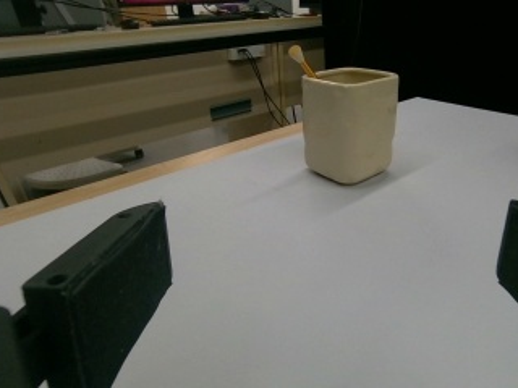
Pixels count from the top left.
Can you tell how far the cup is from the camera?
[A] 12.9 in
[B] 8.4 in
A
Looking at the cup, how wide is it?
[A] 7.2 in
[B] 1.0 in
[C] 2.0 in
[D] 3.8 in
D
